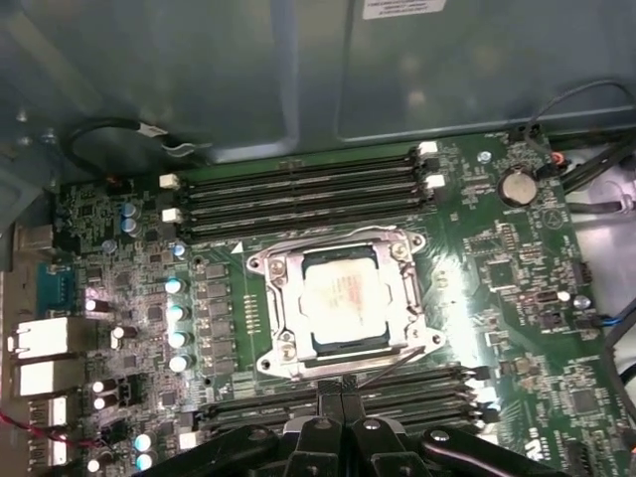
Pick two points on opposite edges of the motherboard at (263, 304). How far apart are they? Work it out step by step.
Physical span ≈ 30.6 cm
Edges: (38, 304), (593, 304)
Span in the image = 593 - 38 = 555 px
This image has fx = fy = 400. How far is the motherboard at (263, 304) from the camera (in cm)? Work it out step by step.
Distance = focal length · physical span / span in the image = 400 · 30.6 / 555 = 22.1 cm
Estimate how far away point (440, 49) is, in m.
0.166
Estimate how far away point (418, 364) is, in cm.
21.3
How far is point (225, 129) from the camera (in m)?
0.209
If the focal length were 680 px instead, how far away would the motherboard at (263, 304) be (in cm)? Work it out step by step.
Distance = focal length · physical span / span in the image = 680 · 30.6 / 555 = 37.5 cm
